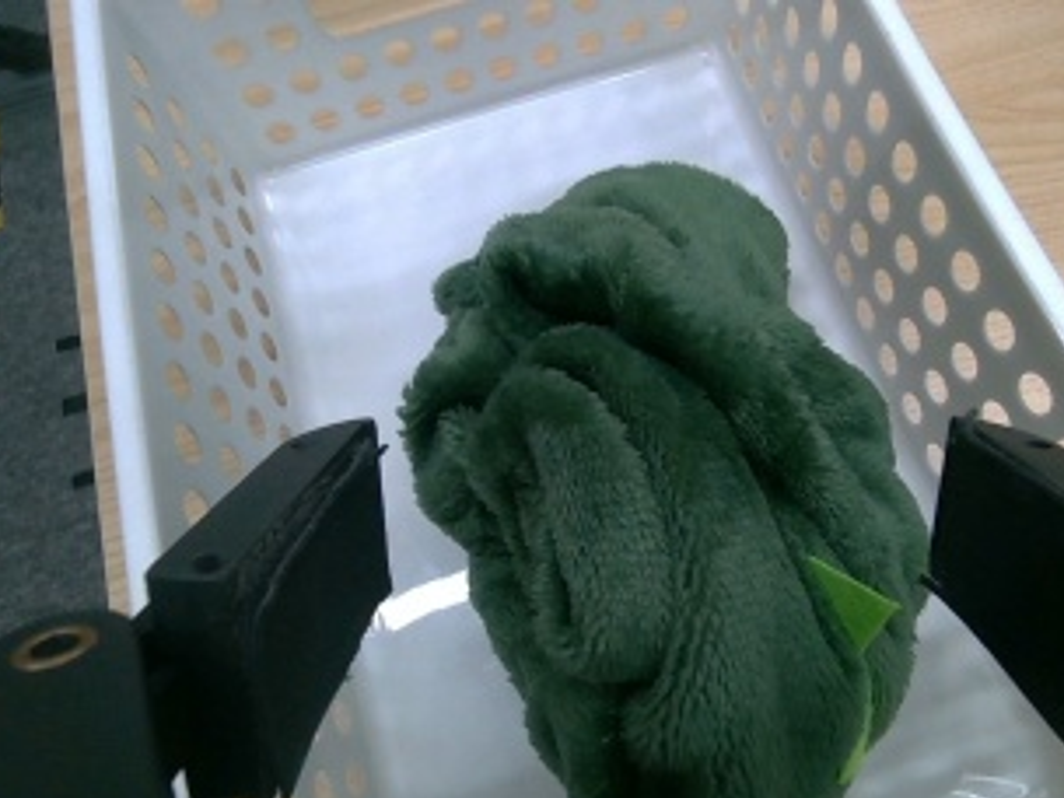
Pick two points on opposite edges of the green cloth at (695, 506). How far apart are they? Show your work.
Physical size ≈ 9.6 cm
Edge pixels: (479, 605), (883, 421)
Size in pixels = sqrt((883 - 479)^2 + (605 - 421)^2) = 444 px
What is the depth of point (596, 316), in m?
0.138
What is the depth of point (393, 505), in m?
0.207
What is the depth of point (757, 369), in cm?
12.7
